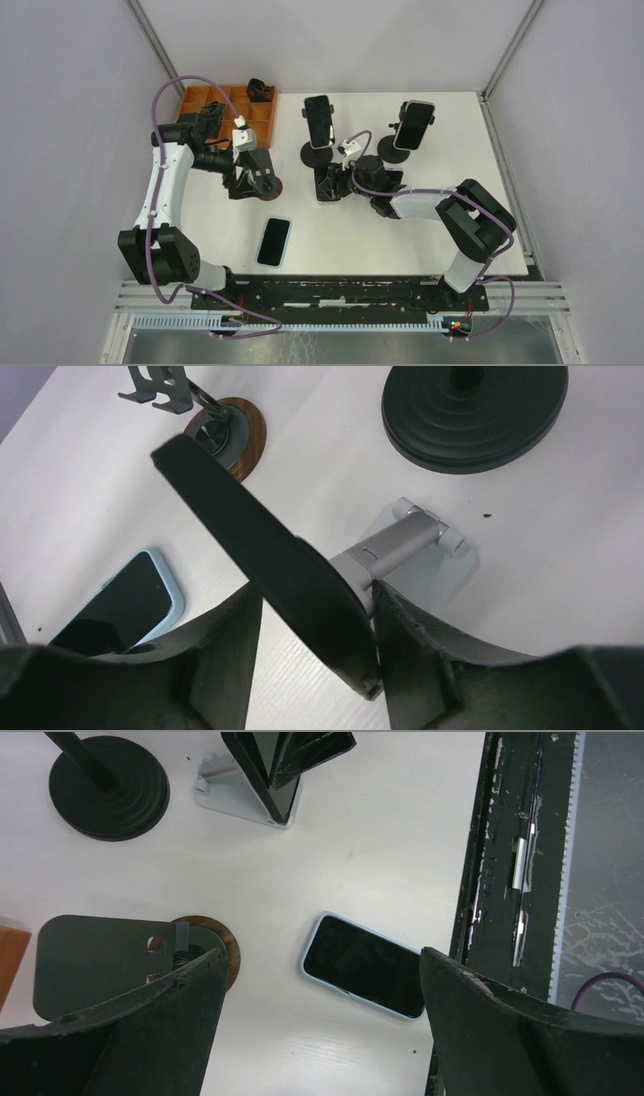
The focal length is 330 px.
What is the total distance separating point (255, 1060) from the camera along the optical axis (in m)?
0.339

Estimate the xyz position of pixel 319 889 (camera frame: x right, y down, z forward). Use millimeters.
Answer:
(-9, -30, 372)

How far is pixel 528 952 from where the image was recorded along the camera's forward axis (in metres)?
0.402

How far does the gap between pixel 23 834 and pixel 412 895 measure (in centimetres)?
41.8

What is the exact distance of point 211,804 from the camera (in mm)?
363

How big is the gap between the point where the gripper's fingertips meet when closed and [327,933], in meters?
0.207

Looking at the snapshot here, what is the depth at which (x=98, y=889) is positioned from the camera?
334mm

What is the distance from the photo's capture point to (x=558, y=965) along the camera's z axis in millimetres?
407

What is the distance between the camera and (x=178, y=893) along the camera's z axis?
347mm

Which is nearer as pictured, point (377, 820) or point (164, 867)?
point (164, 867)

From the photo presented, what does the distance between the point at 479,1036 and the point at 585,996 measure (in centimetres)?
43.0

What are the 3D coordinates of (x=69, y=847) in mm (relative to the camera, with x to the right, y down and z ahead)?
(-265, -69, 335)

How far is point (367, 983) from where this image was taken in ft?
1.171

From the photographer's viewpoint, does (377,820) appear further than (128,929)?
Yes

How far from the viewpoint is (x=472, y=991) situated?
95mm

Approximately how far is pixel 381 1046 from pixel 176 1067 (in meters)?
0.303

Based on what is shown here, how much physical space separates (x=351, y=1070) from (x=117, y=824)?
0.356 m

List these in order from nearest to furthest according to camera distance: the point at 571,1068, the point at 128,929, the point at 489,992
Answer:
the point at 571,1068 → the point at 489,992 → the point at 128,929

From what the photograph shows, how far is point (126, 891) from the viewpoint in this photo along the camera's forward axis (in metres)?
0.339

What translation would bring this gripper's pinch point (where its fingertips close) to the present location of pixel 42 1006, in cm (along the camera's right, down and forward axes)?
(-16.9, 3.6, 4.6)

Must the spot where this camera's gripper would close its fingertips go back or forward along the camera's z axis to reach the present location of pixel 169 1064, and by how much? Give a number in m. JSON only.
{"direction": "back", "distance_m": 0.057}

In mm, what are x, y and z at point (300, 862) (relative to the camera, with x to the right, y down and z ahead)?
(-29, -59, 373)

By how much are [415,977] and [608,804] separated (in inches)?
14.81

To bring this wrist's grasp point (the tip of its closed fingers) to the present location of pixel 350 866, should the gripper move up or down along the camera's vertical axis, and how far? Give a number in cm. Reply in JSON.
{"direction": "up", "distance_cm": 7.5}

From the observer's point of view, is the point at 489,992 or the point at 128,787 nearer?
the point at 489,992

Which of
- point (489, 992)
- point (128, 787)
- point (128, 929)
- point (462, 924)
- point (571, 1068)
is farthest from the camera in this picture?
point (462, 924)

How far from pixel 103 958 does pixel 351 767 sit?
32.9cm
